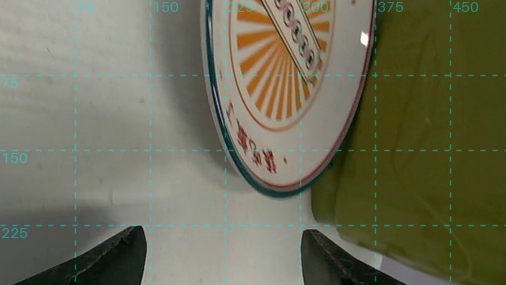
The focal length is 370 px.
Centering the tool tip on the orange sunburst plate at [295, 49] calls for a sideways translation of 0.042 meters right.
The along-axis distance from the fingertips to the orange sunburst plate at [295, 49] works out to 0.137 meters.
